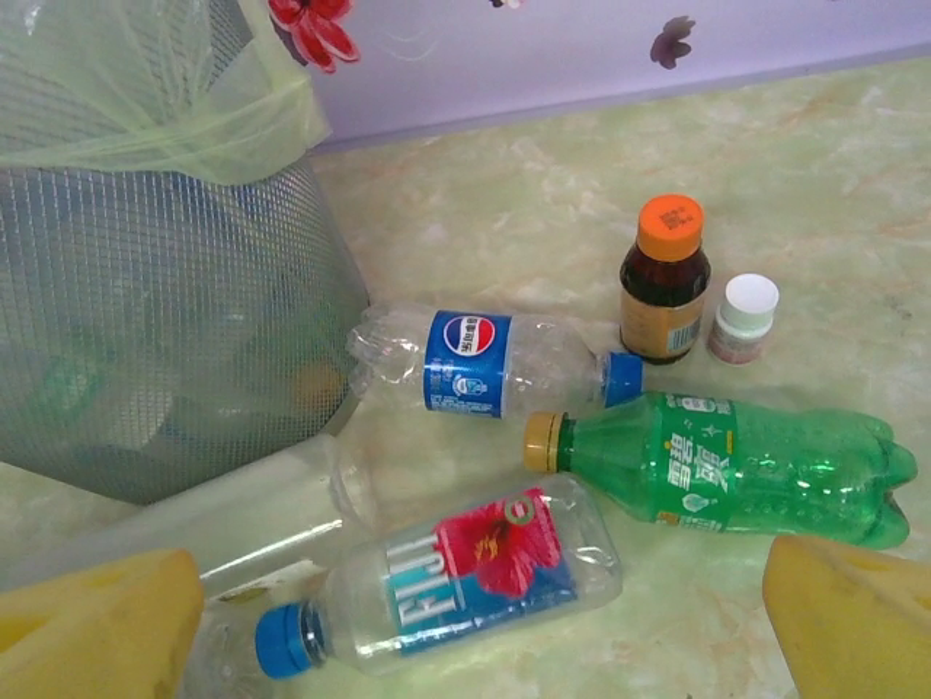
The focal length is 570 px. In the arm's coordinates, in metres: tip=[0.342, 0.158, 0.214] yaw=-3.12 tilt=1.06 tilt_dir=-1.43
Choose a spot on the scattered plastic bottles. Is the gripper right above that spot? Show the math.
Scattered plastic bottles: at (480, 575)
Spot straight below the gripper: (570, 680)
Offset right in the image ≈ -0.029 m
Offset up in the image ≈ 0.035 m
Image right, in the arm's axes = (cos(yaw), sin(yaw)) = (cos(-3.12), sin(-3.12)) = (-1.000, -0.022)
Image up, in the arm's axes = (-sin(yaw), cos(yaw)) = (0.022, -1.000)
Move = offset right · image right + offset up · image up = -0.029 · (-1.000, -0.022) + 0.035 · (0.022, -1.000) = (0.030, -0.034) m
Target = tip + move = (0.342, 0.158) + (0.030, -0.034) = (0.372, 0.124) m
Distance to move = √(0.030² + (-0.034)²) = 0.045 m
Lined up (within 0.02 m)? 0.045 ≥ 0.02, so no
